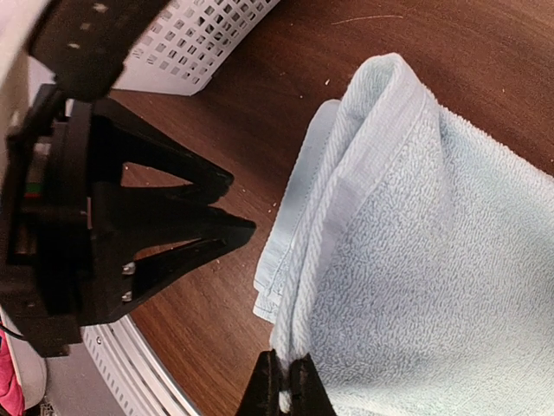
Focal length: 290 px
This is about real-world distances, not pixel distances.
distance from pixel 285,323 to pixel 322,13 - 8.9 inches
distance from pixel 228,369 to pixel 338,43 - 10.4 inches
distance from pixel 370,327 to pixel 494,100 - 5.9 inches
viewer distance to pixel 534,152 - 4.9 inches
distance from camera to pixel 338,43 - 7.5 inches
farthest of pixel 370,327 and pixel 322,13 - Pixel 322,13
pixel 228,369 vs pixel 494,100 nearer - Pixel 494,100
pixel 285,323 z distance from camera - 3.2 inches
